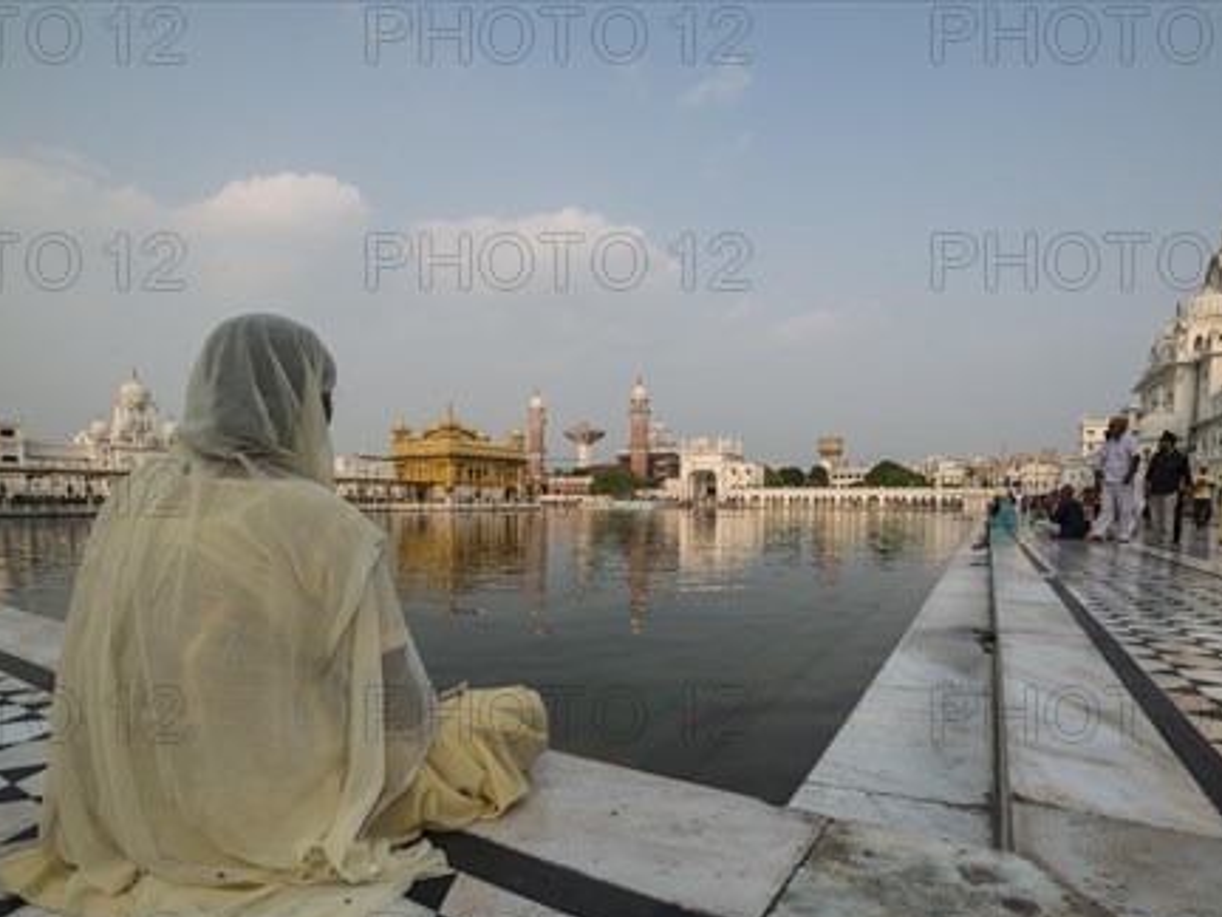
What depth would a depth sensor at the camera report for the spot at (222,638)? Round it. 112 centimeters.
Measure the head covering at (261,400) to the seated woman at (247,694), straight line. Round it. 39 centimeters.
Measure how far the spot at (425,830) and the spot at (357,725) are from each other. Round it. 19 centimeters.
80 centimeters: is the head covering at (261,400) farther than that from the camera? Yes.
